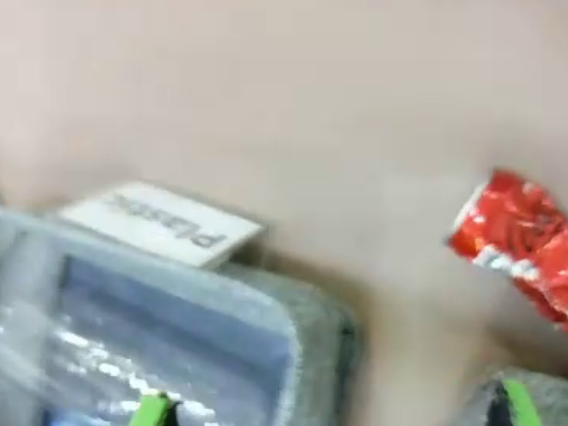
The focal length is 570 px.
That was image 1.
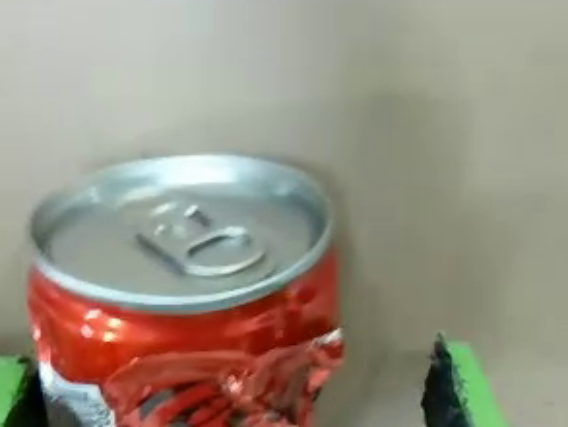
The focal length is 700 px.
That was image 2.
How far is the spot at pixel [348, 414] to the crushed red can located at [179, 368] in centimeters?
Approximately 7.2 centimetres.
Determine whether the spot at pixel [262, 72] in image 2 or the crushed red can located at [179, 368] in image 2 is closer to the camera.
The crushed red can located at [179, 368] in image 2.
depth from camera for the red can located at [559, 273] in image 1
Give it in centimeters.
I'd estimate 25.9 centimetres.
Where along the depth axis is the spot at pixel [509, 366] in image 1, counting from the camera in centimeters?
I'd say 30.5 centimetres.
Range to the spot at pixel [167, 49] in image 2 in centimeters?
It's about 13.3 centimetres away.
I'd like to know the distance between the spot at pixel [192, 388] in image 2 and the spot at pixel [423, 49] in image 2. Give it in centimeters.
They're about 7.7 centimetres apart.
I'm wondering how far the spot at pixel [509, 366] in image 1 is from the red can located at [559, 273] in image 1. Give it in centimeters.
~7.6 centimetres
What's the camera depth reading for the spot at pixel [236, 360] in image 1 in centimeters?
37.2 centimetres, roughly.
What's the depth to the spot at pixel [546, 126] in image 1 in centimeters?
Around 29.9 centimetres.
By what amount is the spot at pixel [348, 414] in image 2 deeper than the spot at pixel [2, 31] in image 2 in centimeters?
About 4.0 centimetres further away.
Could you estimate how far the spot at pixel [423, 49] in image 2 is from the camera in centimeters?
The camera is 13.4 centimetres from the spot at pixel [423, 49] in image 2.
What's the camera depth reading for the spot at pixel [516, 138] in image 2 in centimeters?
Approximately 14.1 centimetres.
